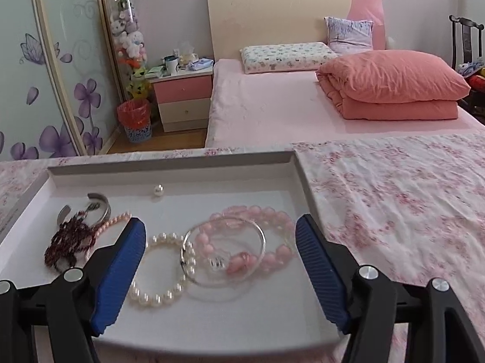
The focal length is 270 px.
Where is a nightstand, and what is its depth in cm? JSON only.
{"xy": [184, 93], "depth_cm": 190.9}
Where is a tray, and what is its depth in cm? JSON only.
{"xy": [273, 313], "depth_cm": 16.3}
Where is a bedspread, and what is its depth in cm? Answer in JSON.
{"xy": [411, 205], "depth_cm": 22.6}
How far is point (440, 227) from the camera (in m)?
0.191
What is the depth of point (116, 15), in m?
1.765
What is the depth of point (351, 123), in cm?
101.5
